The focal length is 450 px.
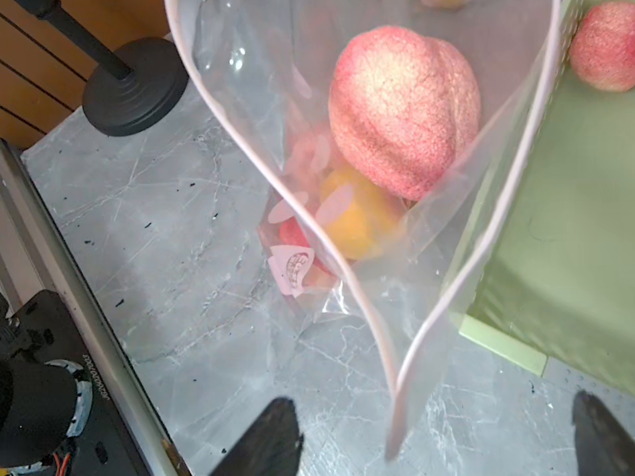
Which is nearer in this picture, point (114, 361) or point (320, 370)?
point (320, 370)

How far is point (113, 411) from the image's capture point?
41.4cm

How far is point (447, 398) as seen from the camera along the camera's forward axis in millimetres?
314

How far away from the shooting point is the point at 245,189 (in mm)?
440

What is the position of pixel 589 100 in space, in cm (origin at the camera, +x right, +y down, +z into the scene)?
(22.7, -10.5, 32.8)

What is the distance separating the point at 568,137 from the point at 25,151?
0.556 meters

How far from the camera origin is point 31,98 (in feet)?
1.911

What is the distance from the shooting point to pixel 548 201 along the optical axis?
0.320 metres

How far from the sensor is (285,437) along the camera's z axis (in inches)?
4.01

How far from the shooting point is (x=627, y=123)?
30.9 centimetres

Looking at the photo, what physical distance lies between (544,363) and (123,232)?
0.390 m

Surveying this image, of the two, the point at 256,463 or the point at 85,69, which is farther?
the point at 85,69

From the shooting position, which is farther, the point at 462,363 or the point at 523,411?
the point at 462,363

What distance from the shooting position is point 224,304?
41.0 centimetres

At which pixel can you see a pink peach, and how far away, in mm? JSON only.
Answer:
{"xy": [402, 108], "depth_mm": 153}

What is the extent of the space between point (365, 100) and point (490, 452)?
0.241 metres

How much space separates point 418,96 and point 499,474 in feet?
0.801

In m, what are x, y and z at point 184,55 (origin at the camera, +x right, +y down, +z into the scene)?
(-0.037, -0.050, 0.140)
